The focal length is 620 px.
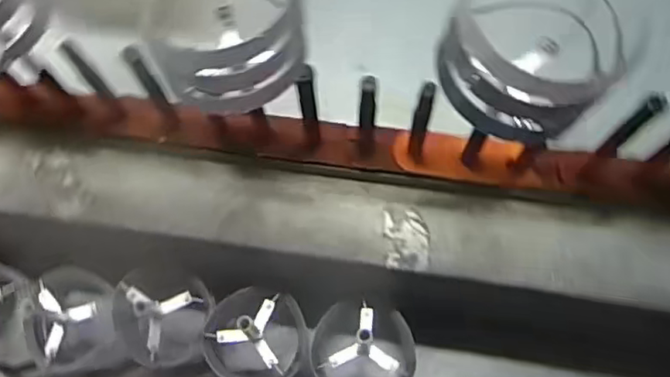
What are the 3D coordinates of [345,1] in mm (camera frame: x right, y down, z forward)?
(12, -220, 738)

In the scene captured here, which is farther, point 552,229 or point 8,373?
point 8,373

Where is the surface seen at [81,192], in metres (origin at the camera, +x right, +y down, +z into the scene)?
(-0.271, 0.004, 0.650)

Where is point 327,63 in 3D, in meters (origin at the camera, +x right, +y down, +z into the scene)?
(-0.009, -0.143, 0.713)

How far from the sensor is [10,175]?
2.188 feet

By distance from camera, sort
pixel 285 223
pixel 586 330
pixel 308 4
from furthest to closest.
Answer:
pixel 586 330, pixel 308 4, pixel 285 223

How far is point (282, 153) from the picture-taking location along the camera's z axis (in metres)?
0.634

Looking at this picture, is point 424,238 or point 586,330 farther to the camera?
point 586,330

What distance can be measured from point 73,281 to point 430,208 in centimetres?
43.5

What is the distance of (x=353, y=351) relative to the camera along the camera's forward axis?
0.668 meters

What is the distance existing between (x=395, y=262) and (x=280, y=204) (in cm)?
13.2

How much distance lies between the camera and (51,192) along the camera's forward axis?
65.0cm

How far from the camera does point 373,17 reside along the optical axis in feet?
2.376

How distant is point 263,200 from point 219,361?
19.5 centimetres

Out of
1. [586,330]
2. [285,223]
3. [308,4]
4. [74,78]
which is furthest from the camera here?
[586,330]

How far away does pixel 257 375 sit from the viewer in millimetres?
716

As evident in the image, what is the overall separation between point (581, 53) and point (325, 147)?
0.869 ft

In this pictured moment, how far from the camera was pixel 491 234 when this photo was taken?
24.70 inches

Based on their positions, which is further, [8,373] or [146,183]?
[8,373]

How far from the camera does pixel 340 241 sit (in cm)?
62.4

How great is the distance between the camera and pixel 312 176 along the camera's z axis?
2.145 feet

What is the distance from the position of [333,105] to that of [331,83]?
27 mm

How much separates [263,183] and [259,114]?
9.0 centimetres
